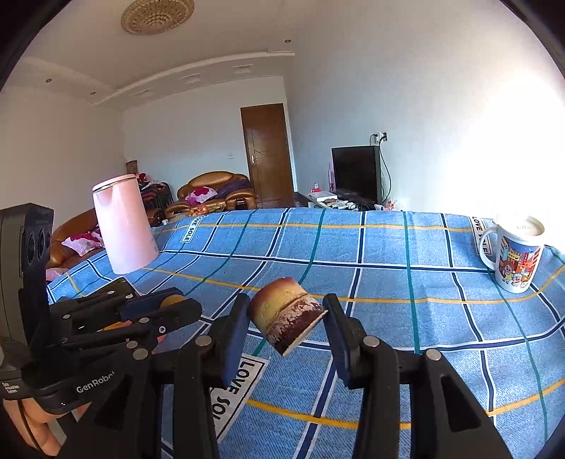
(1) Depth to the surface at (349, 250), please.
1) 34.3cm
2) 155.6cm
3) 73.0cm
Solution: 1
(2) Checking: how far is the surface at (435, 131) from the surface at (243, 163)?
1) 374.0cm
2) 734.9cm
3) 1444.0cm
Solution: 1
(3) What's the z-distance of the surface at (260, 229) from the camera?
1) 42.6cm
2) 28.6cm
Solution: 1
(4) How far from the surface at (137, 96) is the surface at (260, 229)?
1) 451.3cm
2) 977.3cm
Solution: 1
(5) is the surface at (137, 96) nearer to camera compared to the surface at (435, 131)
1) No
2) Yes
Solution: 1
